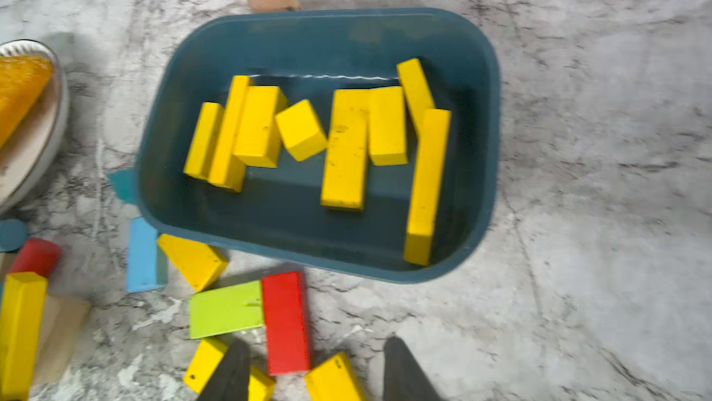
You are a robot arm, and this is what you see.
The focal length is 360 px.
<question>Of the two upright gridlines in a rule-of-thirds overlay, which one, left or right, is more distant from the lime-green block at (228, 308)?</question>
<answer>Right</answer>
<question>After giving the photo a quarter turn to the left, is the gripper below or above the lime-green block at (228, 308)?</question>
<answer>Above</answer>
